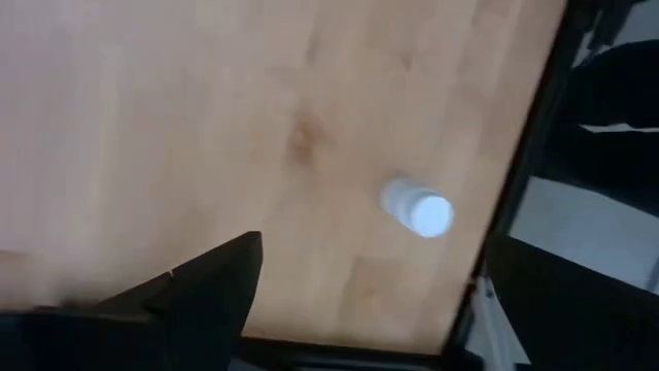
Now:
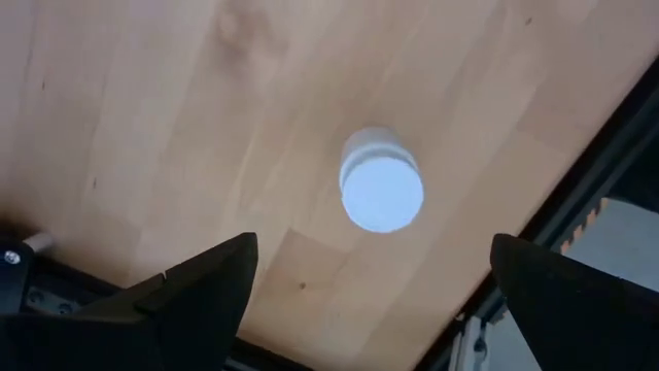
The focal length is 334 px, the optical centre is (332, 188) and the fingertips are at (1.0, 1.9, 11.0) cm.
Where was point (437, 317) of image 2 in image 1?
[457, 285]
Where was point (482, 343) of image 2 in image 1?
[489, 292]
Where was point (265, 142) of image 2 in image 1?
[330, 206]
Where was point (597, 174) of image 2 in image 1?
[525, 164]
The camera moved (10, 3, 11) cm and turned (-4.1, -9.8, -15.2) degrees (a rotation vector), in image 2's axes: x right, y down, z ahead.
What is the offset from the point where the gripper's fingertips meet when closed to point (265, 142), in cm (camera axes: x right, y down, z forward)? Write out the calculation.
Match in image 1: (330, 206)
Lens distortion: small
Without the rotation = (330, 206) rotated by (4.1, 9.8, 15.2) degrees = (385, 189)
Shift in x = 385 - 265 = 120 px
Pixels from centre = 385 - 332 = 53 px
Depth = (focal length * move right - pixels from centre * move ahead) / shift = (334 * 10 - 53 * 11) / 120 = (3340 - 583) / 120 = 2757 / 120 = 23.0 cm
Right of the camera = (x - centre x) * depth / focal length = (265 - 332) * 23.0 / 334 = -4.6 cm
Down from the camera = (y - centre y) * depth / focal length = (142 - 188) * 23.0 / 334 = -3.2 cm
Offset = (right, down, depth) - fingertips = (-4.6, -3.2, 23.0) - (1.0, 1.9, 11.0) = (-5.6, -5.1, 12.0) cm
Between the fingers? no
